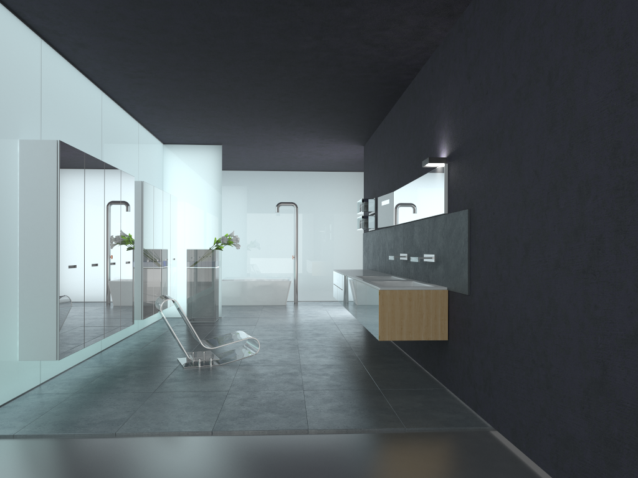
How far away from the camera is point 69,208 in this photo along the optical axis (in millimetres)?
5796

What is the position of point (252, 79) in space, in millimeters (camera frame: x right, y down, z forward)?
(-898, -2325, 7474)

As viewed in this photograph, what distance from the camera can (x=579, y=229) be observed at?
323cm

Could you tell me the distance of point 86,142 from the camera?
738cm

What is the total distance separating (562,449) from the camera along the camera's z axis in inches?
134

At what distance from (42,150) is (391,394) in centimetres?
430

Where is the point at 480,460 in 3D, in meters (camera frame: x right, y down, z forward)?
(1.14, 1.49, 3.91)

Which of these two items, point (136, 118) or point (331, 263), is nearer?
point (136, 118)

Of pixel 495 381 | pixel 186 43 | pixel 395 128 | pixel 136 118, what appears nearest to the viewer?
pixel 495 381

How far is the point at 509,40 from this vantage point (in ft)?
13.9

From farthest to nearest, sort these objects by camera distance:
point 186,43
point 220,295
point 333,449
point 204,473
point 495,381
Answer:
point 220,295 → point 186,43 → point 495,381 → point 333,449 → point 204,473

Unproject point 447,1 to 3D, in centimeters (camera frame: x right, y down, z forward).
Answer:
(119, -232, 513)

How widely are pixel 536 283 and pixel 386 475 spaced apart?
164 cm

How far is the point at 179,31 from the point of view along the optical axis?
584cm

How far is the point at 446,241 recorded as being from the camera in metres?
5.85

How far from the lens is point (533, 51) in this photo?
12.6 ft

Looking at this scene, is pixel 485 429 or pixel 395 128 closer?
pixel 485 429

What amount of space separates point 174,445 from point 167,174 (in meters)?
8.68

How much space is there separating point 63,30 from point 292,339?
5.51 m

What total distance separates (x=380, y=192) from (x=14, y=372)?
21.7 feet

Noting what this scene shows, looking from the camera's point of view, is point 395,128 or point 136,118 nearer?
point 395,128

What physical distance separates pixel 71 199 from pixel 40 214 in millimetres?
414

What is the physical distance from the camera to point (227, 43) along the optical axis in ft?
20.3
